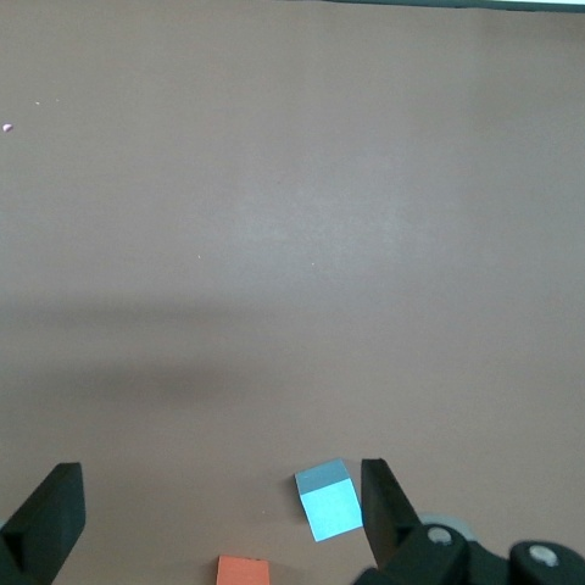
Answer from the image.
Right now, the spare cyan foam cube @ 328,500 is 42 cm from the gripper tips.
